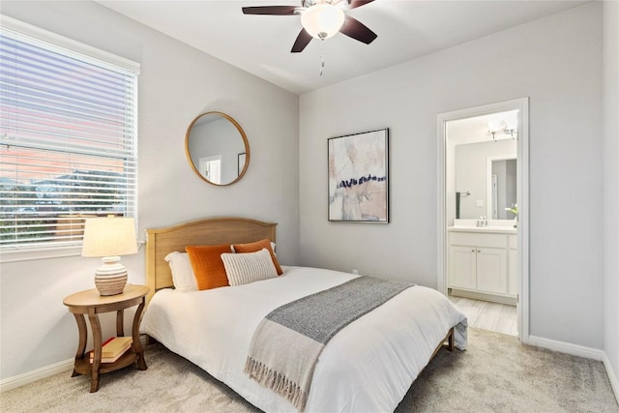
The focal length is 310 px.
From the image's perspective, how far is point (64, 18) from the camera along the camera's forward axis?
7.57 feet

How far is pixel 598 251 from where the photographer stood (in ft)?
7.95

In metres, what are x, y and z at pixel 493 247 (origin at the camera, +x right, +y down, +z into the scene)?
(2.34, 0.52, 3.98)

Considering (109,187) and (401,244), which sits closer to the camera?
(109,187)

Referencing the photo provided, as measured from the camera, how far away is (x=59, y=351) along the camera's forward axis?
7.47ft

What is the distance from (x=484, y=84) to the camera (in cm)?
295

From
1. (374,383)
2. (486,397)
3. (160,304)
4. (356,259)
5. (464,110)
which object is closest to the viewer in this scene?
(374,383)

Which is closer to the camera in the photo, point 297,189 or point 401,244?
point 401,244

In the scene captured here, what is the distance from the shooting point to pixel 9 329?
2.07 meters

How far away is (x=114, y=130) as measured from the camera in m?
2.60

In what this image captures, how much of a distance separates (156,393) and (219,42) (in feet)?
9.74

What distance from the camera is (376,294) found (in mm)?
2293

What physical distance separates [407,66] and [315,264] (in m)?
2.63

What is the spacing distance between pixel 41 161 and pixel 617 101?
12.6 feet

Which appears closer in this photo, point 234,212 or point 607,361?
point 607,361

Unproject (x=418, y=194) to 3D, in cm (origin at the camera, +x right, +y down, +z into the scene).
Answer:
(117, -12, 336)

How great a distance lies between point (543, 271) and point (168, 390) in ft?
9.93

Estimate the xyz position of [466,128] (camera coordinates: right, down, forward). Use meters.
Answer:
(2.22, -1.10, 4.42)

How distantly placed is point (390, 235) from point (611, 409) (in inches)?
83.0

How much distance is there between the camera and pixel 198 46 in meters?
3.12

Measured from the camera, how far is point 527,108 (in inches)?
107

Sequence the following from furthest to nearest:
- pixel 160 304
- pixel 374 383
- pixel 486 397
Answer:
1. pixel 160 304
2. pixel 486 397
3. pixel 374 383

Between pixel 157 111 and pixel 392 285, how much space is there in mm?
2570
